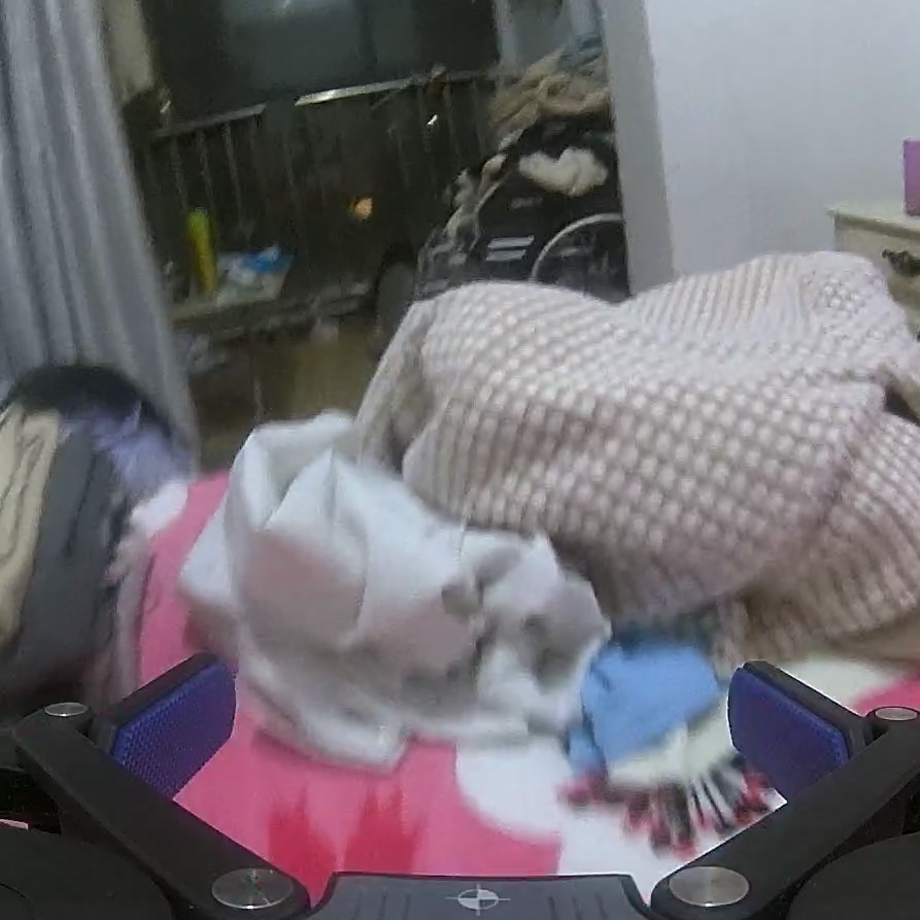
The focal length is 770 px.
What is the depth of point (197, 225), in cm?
189.3
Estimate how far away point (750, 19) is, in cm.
144.5
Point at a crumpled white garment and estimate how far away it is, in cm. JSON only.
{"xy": [375, 588], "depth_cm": 38.0}
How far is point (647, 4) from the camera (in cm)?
141.9
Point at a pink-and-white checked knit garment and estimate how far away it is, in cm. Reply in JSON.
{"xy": [683, 435], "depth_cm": 37.0}
